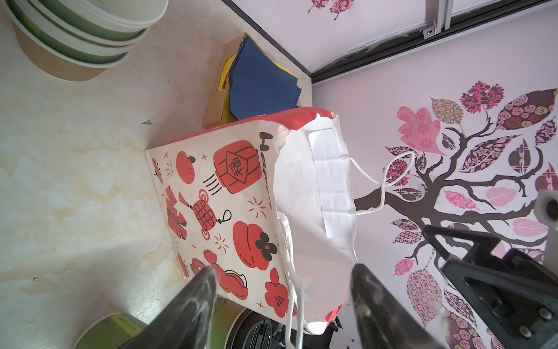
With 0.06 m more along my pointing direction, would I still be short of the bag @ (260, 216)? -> yes
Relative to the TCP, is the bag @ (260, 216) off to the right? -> no
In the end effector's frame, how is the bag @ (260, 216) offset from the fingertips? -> 0.020 m to the left, then 0.042 m down, then 0.093 m forward
